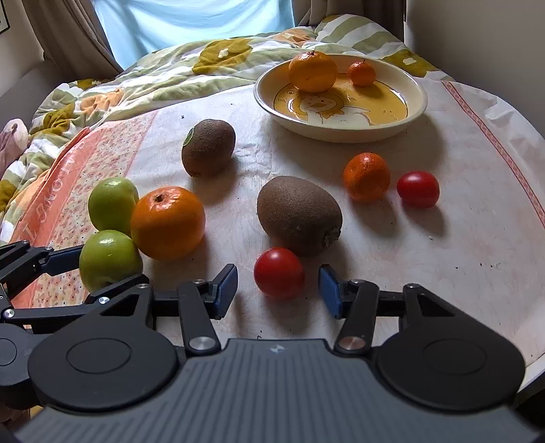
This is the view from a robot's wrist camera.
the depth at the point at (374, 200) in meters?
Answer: 0.182
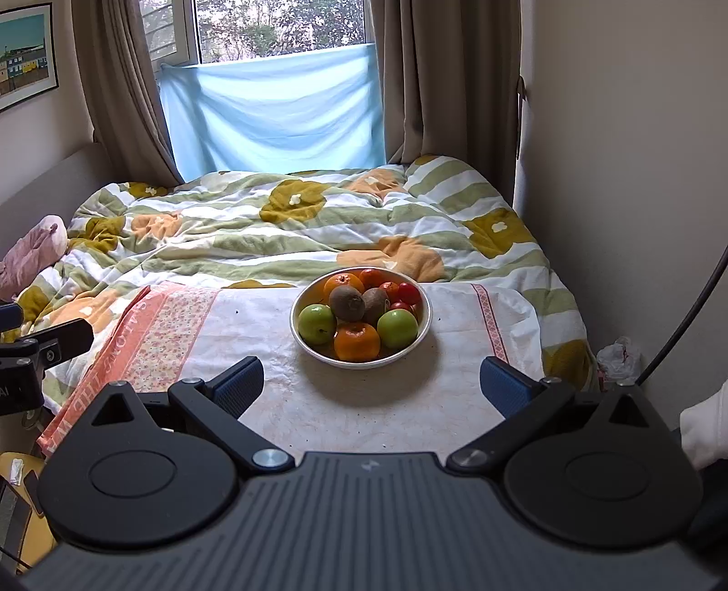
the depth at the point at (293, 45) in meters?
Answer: 1.294
